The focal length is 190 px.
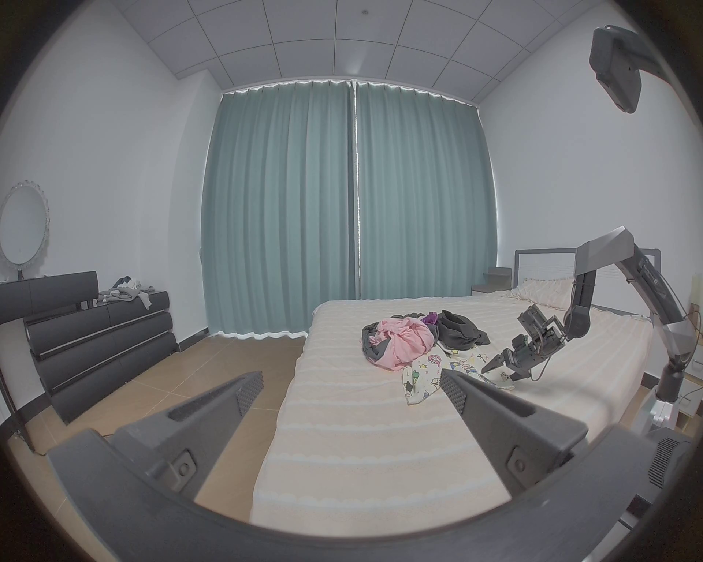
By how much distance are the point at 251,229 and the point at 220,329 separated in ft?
3.577

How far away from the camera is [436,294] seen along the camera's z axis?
1.881 meters

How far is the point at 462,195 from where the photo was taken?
1.793 m

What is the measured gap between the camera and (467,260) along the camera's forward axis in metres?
1.910

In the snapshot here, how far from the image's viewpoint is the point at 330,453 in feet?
0.809

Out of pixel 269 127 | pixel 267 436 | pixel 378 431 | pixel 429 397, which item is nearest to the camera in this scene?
pixel 378 431

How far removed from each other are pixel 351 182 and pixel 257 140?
110.3 cm

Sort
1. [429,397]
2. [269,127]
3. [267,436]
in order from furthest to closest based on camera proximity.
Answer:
[269,127] > [267,436] > [429,397]

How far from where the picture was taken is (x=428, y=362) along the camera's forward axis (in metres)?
0.476

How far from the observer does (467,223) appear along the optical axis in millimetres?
1847

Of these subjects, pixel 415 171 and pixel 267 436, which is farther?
pixel 415 171

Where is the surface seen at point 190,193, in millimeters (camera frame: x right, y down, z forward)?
(-1520, -842, 1357)

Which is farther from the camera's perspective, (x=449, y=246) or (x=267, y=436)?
(x=449, y=246)

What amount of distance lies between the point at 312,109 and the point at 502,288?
287.6 centimetres

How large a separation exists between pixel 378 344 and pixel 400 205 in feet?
5.140

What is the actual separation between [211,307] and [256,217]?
3.390ft

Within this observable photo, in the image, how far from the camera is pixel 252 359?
135.4 cm

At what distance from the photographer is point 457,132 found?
1704 millimetres

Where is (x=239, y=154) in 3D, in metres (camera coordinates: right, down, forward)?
(-1.148, -1.313, 1.545)

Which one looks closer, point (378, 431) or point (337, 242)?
point (378, 431)

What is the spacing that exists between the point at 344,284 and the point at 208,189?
1.732 meters

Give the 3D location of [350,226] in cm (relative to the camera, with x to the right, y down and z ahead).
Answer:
(0.1, -51.1, 172.2)

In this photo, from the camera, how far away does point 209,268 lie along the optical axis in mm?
1643
